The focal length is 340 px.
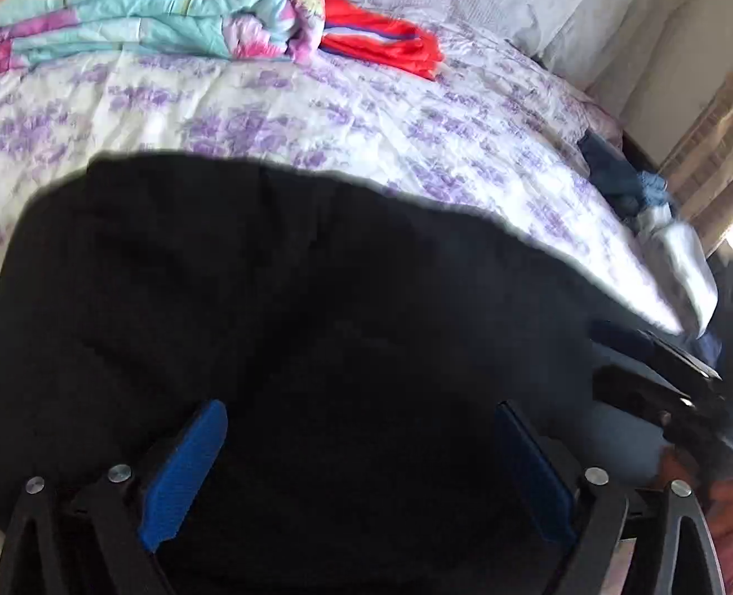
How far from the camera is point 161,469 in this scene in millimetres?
63

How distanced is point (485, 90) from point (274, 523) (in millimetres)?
715

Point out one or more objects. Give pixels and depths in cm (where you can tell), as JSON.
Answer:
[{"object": "black pants", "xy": [278, 281]}, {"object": "purple-flowered bedspread", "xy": [306, 109], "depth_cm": 21.7}, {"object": "red garment", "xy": [378, 42], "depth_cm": 41.3}, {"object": "folded turquoise-and-pink blanket", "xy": [139, 20]}, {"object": "striped curtain", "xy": [723, 131]}]

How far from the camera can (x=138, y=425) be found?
0.081 meters

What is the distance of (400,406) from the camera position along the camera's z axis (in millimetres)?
119

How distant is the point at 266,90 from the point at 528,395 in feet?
0.875

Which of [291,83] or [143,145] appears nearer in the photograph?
[143,145]

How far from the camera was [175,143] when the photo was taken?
157 mm

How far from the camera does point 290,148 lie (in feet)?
0.598

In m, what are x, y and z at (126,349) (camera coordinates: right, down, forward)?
(-0.078, 0.016, 0.090)

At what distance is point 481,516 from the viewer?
10.5 centimetres

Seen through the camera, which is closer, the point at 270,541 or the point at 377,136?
the point at 270,541

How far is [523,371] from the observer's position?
151mm

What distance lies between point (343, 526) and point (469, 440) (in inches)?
2.28

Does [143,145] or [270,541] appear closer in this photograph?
[270,541]

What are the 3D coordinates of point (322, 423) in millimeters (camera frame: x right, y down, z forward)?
(-15, 42, 107)

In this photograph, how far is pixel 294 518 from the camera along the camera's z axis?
8.8 centimetres

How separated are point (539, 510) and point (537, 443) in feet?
0.066
